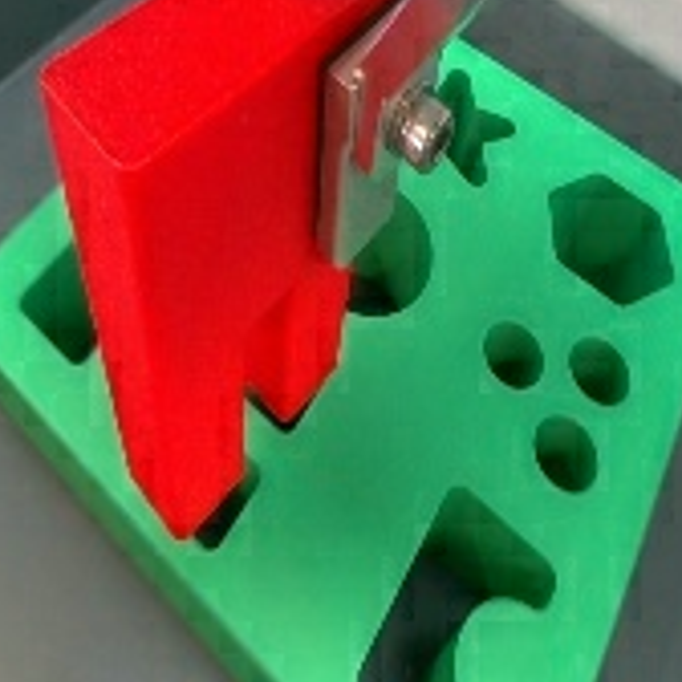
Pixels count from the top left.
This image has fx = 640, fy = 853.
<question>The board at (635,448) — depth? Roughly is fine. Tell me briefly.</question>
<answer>About 231 mm.</answer>
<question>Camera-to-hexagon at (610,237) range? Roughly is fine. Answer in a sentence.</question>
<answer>I'd say 299 mm.</answer>
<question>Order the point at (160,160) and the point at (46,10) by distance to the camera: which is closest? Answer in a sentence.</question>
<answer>The point at (160,160) is nearer.</answer>
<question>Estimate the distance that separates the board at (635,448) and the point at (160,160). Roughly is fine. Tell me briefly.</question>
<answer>Best guess: 192 mm.</answer>
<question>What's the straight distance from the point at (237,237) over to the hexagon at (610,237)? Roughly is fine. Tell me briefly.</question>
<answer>Best guess: 228 mm.</answer>
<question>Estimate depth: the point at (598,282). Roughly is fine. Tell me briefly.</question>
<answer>314 mm or so.</answer>
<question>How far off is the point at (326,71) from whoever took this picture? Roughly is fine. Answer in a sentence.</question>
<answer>The depth is 115 mm.</answer>
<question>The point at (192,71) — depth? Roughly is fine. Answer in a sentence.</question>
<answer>That's 104 mm.</answer>
